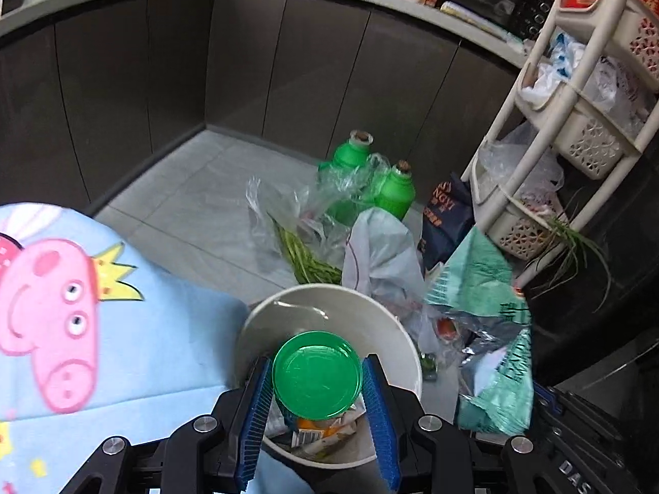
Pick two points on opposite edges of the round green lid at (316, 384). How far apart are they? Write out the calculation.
True span ≈ 3.7 cm
Edge pixels: (316, 331), (316, 420)
Apparent span = 420 − 331 = 89 px
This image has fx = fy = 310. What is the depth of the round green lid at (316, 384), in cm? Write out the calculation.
Distance from the camera = focal length × true span / apparent span = 310 × 3.7 / 89 = 12.9 cm
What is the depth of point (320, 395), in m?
0.120
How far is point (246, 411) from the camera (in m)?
0.084
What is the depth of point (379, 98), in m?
0.925
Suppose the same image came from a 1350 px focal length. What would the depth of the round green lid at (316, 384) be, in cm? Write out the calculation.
Distance from the camera = focal length × true span / apparent span = 1350 × 3.7 / 89 = 56.1 cm
